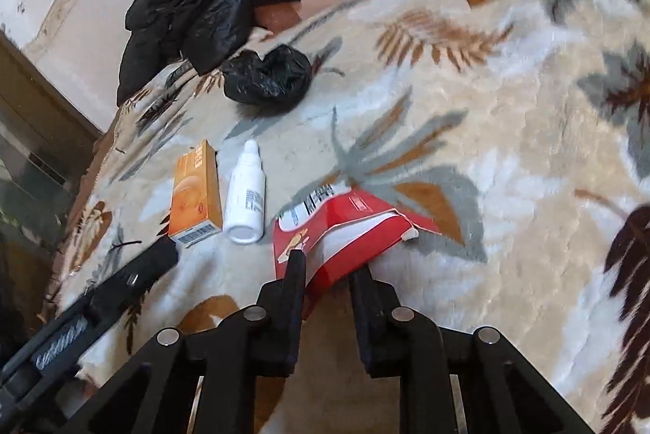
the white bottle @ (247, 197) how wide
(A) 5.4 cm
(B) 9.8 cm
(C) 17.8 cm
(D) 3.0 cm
D
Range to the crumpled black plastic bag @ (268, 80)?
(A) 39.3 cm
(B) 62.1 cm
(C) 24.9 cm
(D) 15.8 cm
C
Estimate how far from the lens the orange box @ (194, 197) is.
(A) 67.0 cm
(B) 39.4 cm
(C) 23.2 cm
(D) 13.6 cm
C
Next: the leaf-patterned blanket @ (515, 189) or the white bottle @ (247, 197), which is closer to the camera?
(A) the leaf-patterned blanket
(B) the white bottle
A
